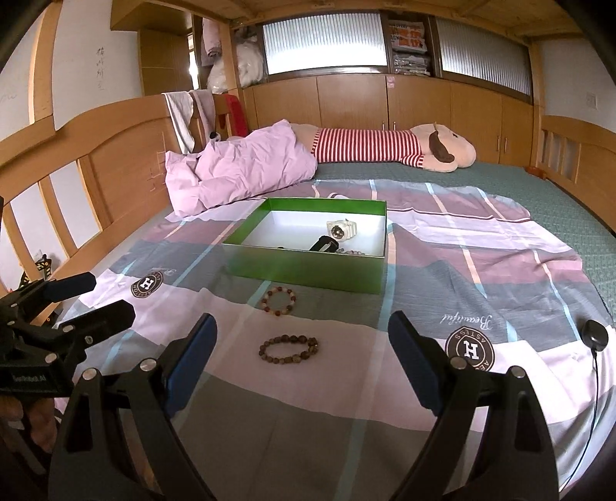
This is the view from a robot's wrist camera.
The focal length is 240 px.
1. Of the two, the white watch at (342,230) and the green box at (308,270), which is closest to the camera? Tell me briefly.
Looks like the green box.
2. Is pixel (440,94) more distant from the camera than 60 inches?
no
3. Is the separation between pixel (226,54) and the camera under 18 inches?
no
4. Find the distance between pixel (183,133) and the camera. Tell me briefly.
Around 30.3 inches.
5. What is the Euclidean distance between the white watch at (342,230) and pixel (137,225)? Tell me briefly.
Looks like 25.3 inches.
